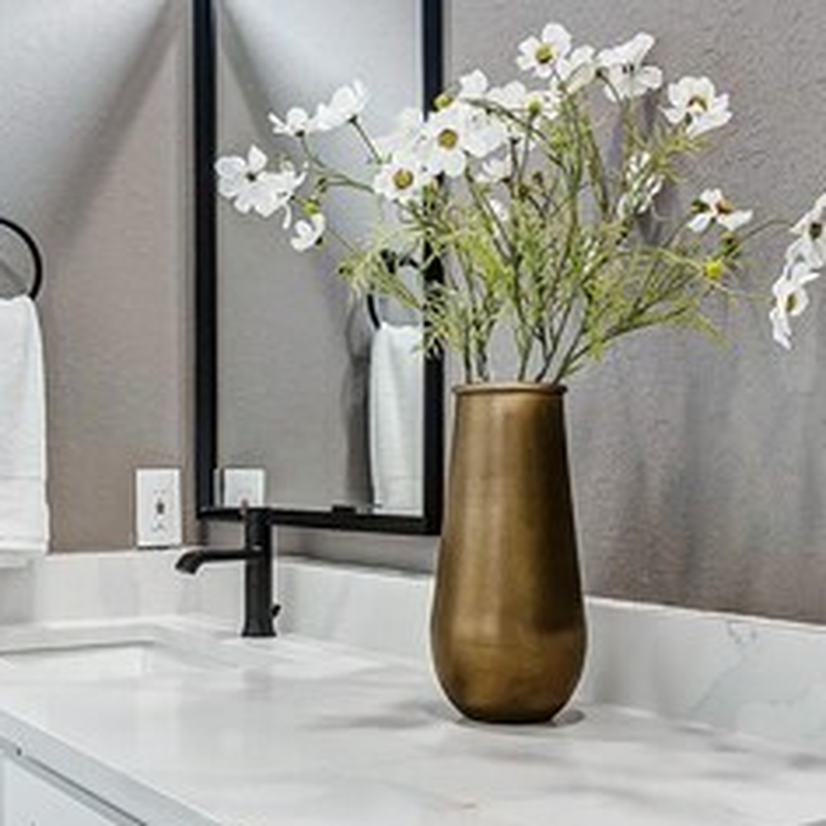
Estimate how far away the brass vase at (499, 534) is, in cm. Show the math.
Endpoints: (510, 385), (508, 724)
True size ≈ 29.5 cm
Size in pixels = √((510 − 508)² + (724 − 385)²) = 339 px
Focal length ≈ 1260 px
Distance = focal length × true size / size in pixels = 1260 × 29.5 / 339 = 109.6 cm
